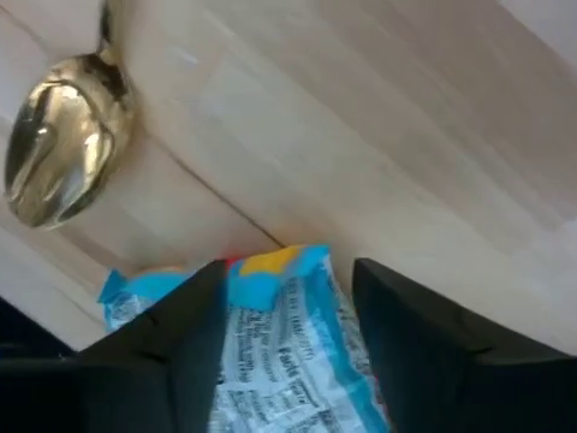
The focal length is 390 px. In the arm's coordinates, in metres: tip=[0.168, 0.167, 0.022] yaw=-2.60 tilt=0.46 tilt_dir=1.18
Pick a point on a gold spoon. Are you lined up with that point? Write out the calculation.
Gold spoon: pixel (69, 143)
Going straight down, the gripper lands at: (299, 279)
Error right in the image ~ -0.080 m
Error up in the image ~ 0.025 m
Image right, in the arm's axes = (cos(yaw), sin(yaw)) = (cos(-2.60), sin(-2.60)) = (-0.857, -0.516)
Image up, in the arm's axes = (-sin(yaw), cos(yaw)) = (0.516, -0.857)
Move = error right * image right + error up * image up = -0.080 * (-0.857, -0.516) + 0.025 * (0.516, -0.857) = (0.081, 0.020) m
New position = tip + move = (0.168, 0.167) + (0.081, 0.020) = (0.249, 0.187) m
Length of the move = sqrt(0.081**2 + 0.020**2) = 0.083 m
Lined up (within 0.02 m)? 0.083 >= 0.02, so no
